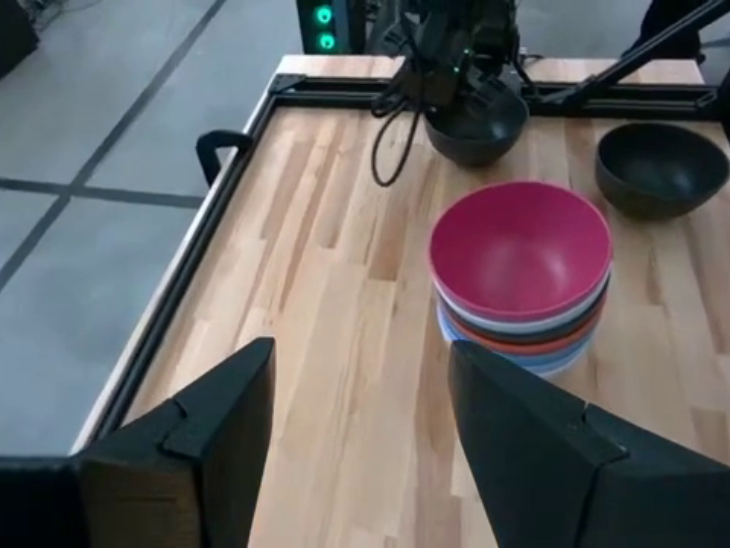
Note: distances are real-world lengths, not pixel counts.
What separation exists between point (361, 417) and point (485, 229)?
23.5 cm

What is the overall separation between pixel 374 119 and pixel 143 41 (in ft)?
9.670

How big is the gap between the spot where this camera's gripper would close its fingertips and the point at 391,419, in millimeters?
438

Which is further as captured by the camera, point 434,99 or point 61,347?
point 61,347

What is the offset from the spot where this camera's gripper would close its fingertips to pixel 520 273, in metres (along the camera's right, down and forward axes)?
(0.148, -0.021, 0.379)

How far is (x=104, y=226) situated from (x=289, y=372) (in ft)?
5.920

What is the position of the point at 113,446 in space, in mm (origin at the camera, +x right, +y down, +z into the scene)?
(-32, 22, 59)

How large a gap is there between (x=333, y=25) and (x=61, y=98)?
170.5 centimetres

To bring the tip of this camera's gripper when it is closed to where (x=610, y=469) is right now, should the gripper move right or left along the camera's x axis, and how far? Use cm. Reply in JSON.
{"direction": "right", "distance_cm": 2.8}

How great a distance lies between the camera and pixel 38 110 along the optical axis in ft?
8.728

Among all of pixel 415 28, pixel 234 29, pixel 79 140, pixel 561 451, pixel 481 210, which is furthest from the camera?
pixel 234 29

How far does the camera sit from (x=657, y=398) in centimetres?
53.0

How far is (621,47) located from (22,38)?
360.7 cm

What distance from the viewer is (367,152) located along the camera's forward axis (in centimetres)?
81.4

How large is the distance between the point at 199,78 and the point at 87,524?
10.147ft

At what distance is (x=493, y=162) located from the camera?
777 millimetres

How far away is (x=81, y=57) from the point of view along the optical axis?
9.986 ft

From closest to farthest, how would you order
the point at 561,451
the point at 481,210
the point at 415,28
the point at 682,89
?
the point at 561,451 < the point at 481,210 < the point at 415,28 < the point at 682,89

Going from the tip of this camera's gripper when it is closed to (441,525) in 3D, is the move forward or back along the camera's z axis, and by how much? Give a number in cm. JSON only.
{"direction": "forward", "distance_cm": 34.9}

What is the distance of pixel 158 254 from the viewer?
1883 millimetres

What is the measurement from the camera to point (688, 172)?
67.5cm

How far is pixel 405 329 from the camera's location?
59.7 centimetres

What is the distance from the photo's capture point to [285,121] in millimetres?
886

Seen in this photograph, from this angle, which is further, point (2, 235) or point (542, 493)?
point (2, 235)

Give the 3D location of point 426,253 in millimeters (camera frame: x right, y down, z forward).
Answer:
(81, -27, 671)

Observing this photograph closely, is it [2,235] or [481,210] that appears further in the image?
[2,235]

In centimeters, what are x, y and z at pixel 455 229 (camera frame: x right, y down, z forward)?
(8.5, -4.3, 47.9)
